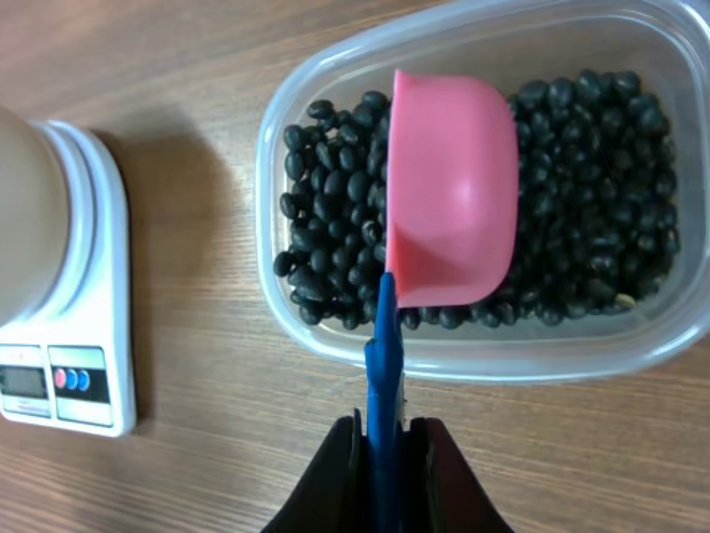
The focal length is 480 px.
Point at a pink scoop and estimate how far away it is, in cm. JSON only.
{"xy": [451, 135], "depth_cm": 13.0}
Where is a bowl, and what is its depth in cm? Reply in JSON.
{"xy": [505, 42], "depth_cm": 16.1}
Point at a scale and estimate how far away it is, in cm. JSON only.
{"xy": [61, 350], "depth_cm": 33.1}
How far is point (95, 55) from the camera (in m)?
0.358
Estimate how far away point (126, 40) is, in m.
0.342
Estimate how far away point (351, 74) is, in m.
0.177
